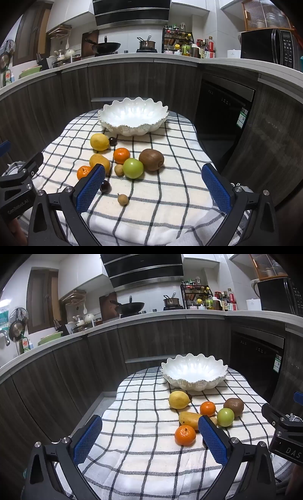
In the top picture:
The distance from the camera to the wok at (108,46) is 87 cm.
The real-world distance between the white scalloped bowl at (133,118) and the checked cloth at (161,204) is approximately 40 cm.
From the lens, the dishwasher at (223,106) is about 55 cm away.
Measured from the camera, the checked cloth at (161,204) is 21 cm away.
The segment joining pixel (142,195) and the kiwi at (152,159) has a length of 9 cm.
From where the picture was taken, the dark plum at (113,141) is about 36 cm away.
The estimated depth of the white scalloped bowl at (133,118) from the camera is 53 cm.
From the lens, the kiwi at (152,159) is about 27 cm away.
